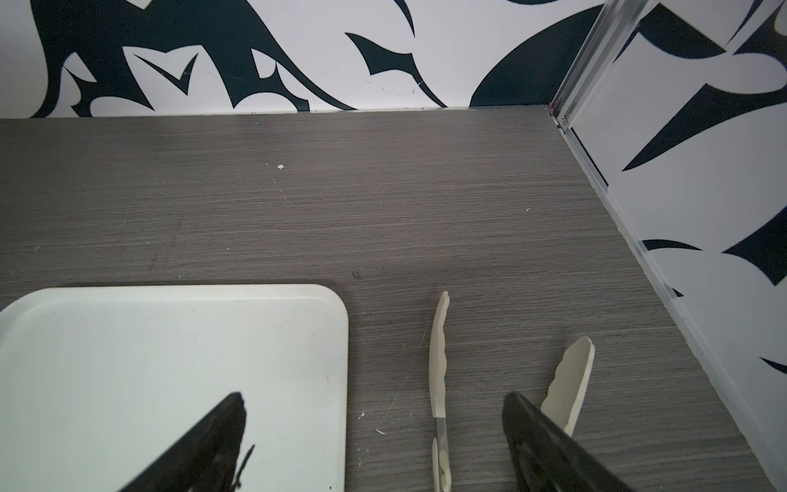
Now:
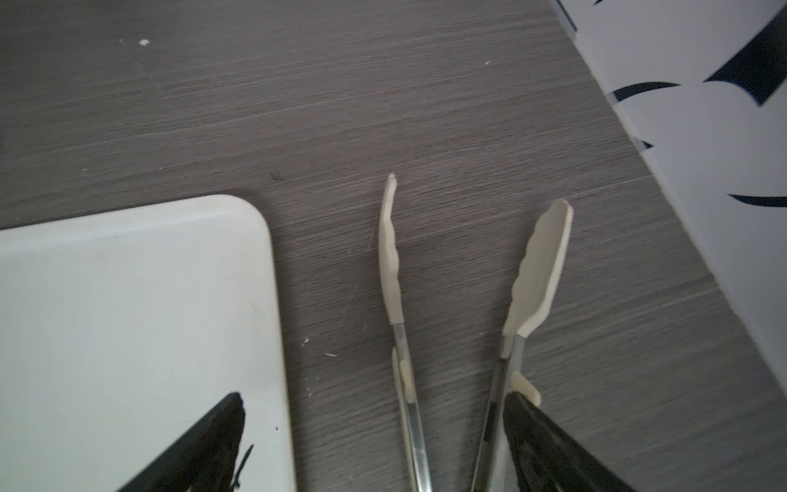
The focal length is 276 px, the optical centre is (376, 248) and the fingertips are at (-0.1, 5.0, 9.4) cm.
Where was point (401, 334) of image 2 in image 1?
[443, 428]
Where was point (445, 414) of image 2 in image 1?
out of view
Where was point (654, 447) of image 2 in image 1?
out of view
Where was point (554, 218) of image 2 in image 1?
[579, 351]
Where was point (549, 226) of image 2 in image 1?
[574, 358]
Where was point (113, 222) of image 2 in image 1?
[240, 291]
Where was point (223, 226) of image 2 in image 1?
[313, 307]
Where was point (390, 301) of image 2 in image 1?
[435, 396]
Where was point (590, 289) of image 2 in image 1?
[615, 424]
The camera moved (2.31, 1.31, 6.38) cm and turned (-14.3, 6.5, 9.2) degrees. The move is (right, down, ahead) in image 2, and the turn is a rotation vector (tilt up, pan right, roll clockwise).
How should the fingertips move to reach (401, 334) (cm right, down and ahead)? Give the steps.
Match in image 1: (443, 428)
Lens distortion: small, but non-square pixels can throw off triangulation
Estimated depth: about 15.8 cm
Right of the camera: about 1.5 cm
Down from the camera: about 4.7 cm
From the fingertips = (right, down, depth) - fingertips = (1.5, 4.7, 15.8) - (-0.1, 5.0, 9.4) = (1.6, -0.3, 6.4) cm
Between the fingers? no
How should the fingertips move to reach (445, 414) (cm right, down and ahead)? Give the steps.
Match in image 1: out of view, so can't triangulate
Estimated depth: about 16.7 cm
Right of the camera: about 4.2 cm
Down from the camera: about 9.5 cm
From the fingertips = (right, down, depth) - fingertips = (4.2, 9.5, 16.7) - (-0.1, 5.0, 9.4) = (4.3, 4.5, 7.3) cm
Between the fingers? no
